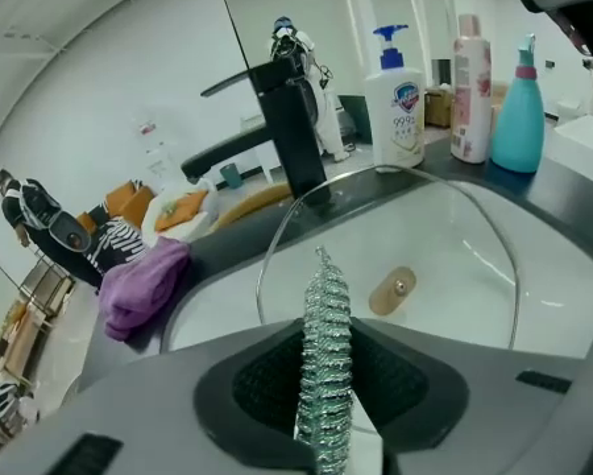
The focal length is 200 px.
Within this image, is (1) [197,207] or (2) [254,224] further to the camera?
(1) [197,207]

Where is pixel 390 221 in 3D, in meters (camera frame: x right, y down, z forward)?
(0.113, -0.019, 0.222)

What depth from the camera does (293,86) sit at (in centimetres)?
17.3

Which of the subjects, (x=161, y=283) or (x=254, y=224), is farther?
(x=254, y=224)

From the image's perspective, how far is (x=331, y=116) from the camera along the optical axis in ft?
6.21

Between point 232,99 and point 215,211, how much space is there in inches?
53.20

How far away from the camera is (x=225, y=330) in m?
0.20

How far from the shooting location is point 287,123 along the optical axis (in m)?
0.20

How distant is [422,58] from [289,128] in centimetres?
377.7

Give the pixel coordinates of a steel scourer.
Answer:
(327, 381)

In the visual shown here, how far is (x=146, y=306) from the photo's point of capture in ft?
0.67

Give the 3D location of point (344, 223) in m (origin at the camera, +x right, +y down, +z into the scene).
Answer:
(0.060, -0.017, 0.241)

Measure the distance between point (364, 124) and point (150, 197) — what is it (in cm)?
291.2

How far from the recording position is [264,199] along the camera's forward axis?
53.7 centimetres

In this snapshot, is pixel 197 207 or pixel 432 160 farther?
pixel 197 207

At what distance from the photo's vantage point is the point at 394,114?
0.701 feet

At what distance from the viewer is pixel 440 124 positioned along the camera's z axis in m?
2.13

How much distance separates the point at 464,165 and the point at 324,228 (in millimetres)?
245
